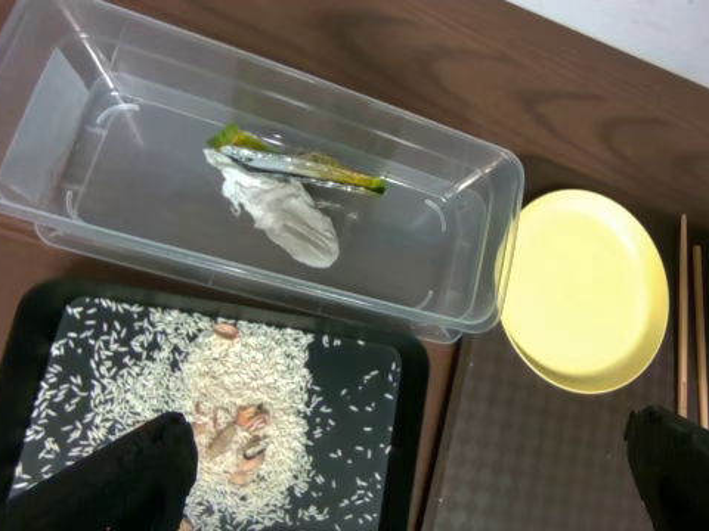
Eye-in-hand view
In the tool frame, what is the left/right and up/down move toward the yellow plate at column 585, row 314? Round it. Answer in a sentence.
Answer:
It's 0.17m right and 0.17m down.
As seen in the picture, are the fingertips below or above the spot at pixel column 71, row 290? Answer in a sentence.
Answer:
In the picture, the fingertips are below the spot at pixel column 71, row 290.
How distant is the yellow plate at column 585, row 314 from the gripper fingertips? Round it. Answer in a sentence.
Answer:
The yellow plate is 0.39m away.
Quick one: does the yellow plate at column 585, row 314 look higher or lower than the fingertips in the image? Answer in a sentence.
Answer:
The yellow plate at column 585, row 314 is higher in the image.
